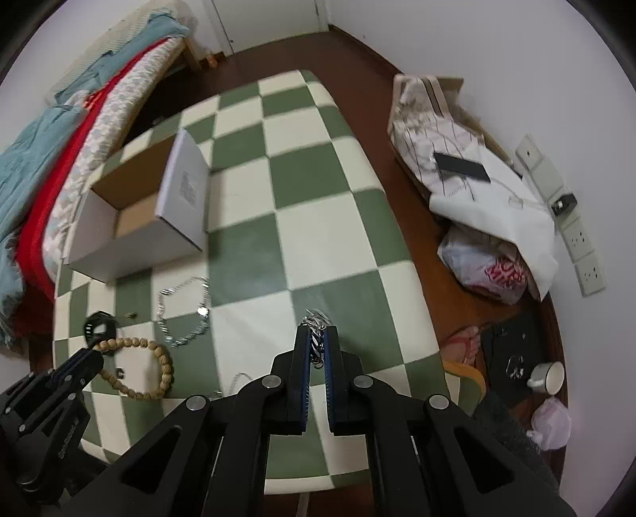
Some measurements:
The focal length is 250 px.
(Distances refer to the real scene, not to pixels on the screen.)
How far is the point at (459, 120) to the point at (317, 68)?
983 mm.
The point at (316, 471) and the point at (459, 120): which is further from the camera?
The point at (459, 120).
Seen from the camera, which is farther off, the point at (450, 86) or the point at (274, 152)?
The point at (450, 86).
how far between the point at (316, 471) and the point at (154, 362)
180 mm.
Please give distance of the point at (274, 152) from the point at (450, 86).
638 mm.
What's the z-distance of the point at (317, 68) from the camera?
1074 mm.
